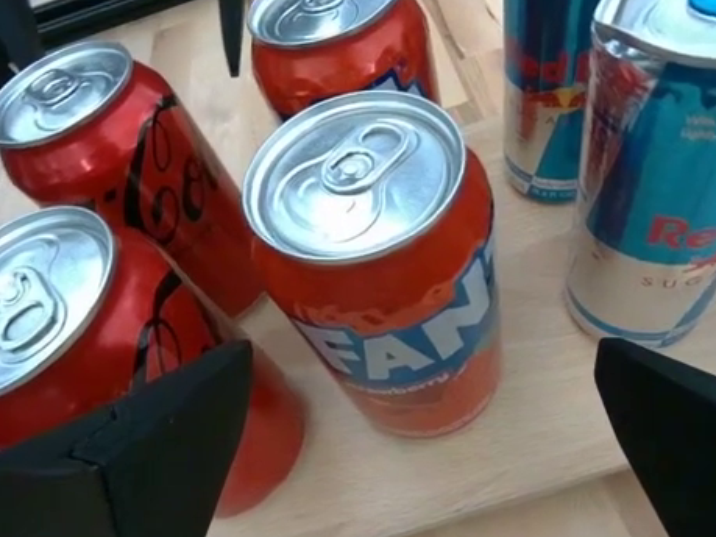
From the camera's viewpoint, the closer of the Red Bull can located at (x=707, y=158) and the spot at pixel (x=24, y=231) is the Red Bull can located at (x=707, y=158).
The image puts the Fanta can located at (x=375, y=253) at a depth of 0.11 m.
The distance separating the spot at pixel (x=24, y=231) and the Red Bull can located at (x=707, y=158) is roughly 0.17 m.
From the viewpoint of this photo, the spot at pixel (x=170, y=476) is 0.07 m away.
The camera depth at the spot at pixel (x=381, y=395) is 0.16 m.
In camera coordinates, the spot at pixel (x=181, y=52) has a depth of 0.52 m.
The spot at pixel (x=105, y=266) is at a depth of 0.12 m.
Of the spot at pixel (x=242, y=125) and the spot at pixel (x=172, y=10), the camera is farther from the spot at pixel (x=172, y=10).
